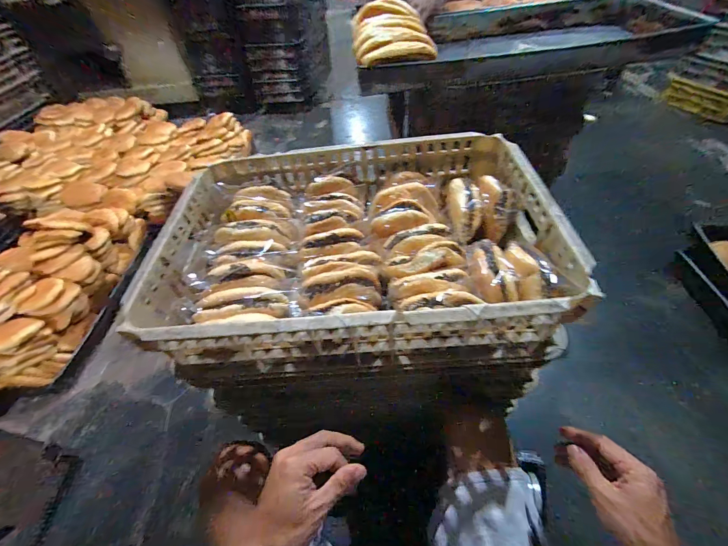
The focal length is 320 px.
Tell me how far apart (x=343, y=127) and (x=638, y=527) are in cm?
258.4

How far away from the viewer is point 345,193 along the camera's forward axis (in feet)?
2.062

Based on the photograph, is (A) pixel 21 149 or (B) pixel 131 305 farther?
(A) pixel 21 149

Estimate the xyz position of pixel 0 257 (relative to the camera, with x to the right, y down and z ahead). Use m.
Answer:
(-1.397, -0.058, 1.225)

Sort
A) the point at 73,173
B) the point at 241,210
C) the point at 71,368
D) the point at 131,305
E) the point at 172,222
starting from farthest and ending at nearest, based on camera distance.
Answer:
1. the point at 73,173
2. the point at 71,368
3. the point at 241,210
4. the point at 172,222
5. the point at 131,305

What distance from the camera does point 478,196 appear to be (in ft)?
1.911

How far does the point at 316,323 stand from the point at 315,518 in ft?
0.612

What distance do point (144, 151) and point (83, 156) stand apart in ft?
1.735

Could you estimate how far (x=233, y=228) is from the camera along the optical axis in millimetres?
572

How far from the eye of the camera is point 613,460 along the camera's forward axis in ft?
1.157

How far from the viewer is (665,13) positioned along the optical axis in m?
0.870

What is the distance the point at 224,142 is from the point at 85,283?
3.558 ft

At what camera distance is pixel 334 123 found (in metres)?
2.488

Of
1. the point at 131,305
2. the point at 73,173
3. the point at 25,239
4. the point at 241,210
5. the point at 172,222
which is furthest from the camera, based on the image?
the point at 73,173

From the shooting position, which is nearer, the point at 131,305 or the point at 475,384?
the point at 131,305

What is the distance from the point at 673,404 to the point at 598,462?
0.713ft

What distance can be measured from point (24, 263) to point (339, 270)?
143.4 cm

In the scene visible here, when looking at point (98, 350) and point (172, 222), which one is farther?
point (98, 350)

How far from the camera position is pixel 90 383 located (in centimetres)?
113.2

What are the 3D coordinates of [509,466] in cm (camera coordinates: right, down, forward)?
(20.5, 27.4, 45.1)

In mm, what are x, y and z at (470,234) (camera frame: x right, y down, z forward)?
(191, -70, 575)

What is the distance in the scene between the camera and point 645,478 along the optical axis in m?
0.331

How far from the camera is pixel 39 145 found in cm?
200.0
